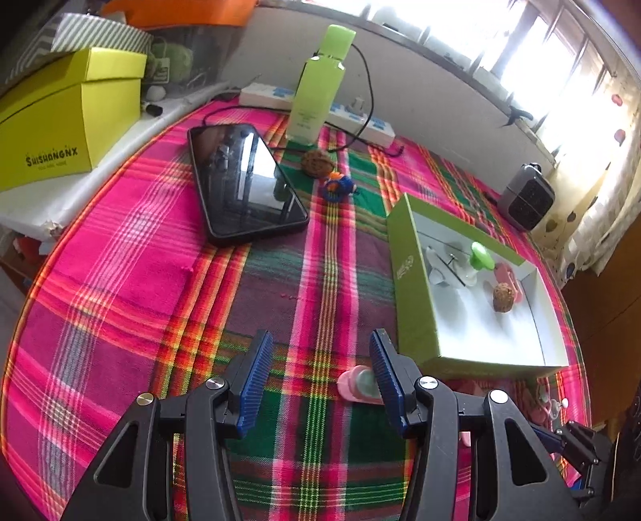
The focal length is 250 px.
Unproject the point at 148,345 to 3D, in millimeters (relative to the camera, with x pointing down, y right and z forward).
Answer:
(38, -90, 102)

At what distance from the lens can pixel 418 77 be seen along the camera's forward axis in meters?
0.386

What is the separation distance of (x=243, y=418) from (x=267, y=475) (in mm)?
55

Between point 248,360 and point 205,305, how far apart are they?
2.09 inches

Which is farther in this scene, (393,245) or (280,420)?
(393,245)

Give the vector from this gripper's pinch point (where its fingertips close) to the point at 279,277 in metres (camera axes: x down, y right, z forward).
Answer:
(-0.032, -0.025, 0.023)

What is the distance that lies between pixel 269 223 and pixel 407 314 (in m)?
0.109

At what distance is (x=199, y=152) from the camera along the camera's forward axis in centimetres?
18.1

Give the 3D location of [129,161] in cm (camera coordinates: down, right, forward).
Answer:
(-10.7, -18.5, 16.8)

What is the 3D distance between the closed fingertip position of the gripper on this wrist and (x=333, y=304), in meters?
0.028

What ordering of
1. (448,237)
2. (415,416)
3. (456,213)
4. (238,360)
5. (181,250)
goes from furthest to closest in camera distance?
(456,213)
(448,237)
(181,250)
(238,360)
(415,416)

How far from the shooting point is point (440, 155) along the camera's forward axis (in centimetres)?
53.1

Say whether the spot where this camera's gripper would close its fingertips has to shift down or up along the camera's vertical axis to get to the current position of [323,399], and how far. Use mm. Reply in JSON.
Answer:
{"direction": "down", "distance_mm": 32}

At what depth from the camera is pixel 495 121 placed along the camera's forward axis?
42.3cm

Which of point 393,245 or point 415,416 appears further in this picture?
point 393,245

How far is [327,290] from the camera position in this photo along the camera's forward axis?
157mm

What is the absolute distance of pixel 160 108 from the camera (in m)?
0.231

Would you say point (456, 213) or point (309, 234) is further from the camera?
point (456, 213)

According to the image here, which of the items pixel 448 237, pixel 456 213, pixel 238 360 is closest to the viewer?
pixel 238 360

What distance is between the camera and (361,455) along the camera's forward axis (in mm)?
104

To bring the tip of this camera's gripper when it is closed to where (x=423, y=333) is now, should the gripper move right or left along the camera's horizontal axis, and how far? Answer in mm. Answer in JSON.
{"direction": "right", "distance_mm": 58}

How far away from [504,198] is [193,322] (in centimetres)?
54.1

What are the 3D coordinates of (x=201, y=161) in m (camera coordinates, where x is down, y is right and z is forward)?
(-0.094, -0.100, 0.177)

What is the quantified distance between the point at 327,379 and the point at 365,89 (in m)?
0.557

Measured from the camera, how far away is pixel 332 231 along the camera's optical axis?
0.193 m

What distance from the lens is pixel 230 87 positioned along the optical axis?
40.0 centimetres
